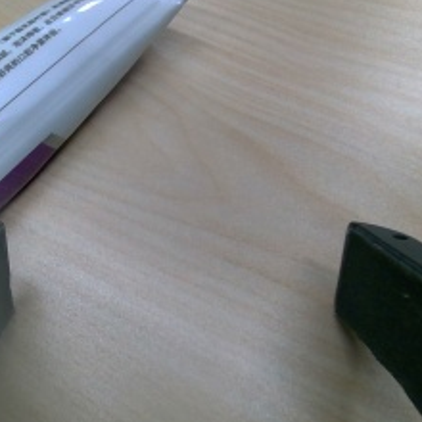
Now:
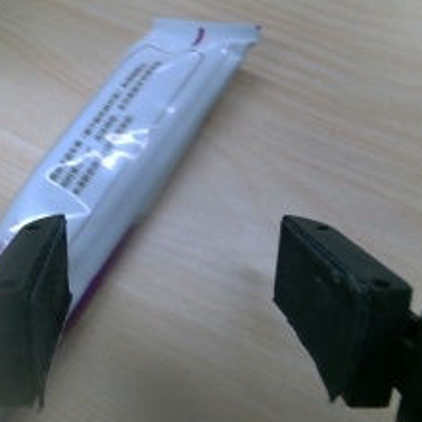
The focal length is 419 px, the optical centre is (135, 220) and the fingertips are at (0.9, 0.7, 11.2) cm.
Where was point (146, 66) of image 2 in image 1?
out of view
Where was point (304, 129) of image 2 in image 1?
[242, 85]
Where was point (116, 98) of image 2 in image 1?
[43, 15]
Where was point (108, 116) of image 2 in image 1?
[31, 27]
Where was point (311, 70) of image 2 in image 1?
[249, 37]
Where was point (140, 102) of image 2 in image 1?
[68, 21]
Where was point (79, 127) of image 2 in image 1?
out of view
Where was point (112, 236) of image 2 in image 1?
[17, 150]
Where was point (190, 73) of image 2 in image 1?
[123, 6]
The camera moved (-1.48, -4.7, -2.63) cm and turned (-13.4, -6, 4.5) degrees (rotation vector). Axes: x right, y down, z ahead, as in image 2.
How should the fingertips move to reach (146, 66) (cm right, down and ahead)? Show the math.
In image 1: out of view, so can't triangulate
Estimated depth ~ 13.9 cm
Right of the camera = (x - centre x) * depth / focal length = (146 - 135) * 13.9 / 419 = 0.4 cm
Down from the camera = (y - centre y) * depth / focal length = (66 - 220) * 13.9 / 419 = -5.1 cm
Offset = (right, down, depth) - fingertips = (0.4, -5.1, 13.9) - (0.9, 0.7, 11.2) = (-0.5, -5.8, 2.7) cm
Between the fingers? no
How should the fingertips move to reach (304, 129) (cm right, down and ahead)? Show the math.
In image 1: (242, 85)
Lens distortion: small
Corrected for the turn = (242, 85) rotated by (13.4, 6, -4.5) degrees = (289, -53)
Parallax in y = -53 - 129 = -182 px
Pixels from centre = -53 - 220 = -273 px
Depth = (focal length * move down - pixels from centre * move ahead) / parallax = (419 * (-4.7) - (-273) * (-2.63)) / (-182) = (-1969.3 - 717.99) / (-182) = -2687.29 / (-182) = 14.8 cm
Right of the camera = (x - centre x) * depth / focal length = (304 - 135) * 14.8 / 419 = 6.0 cm
Down from the camera = (y - centre y) * depth / focal length = (129 - 220) * 14.8 / 419 = -3.2 cm
Offset = (right, down, depth) - fingertips = (6.0, -3.2, 14.8) - (0.9, 0.7, 11.2) = (5.1, -3.9, 3.6) cm
Between the fingers? no
